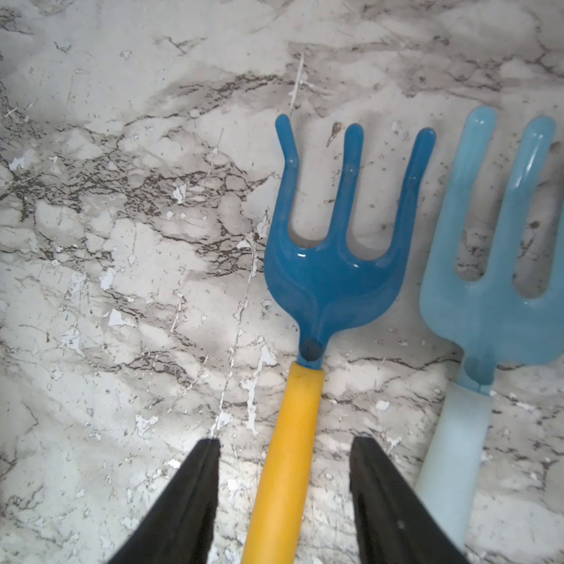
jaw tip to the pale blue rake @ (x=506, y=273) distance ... 13.0 centimetres.
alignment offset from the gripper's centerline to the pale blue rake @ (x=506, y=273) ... Right by 10.6 centimetres, up by 2.5 centimetres.
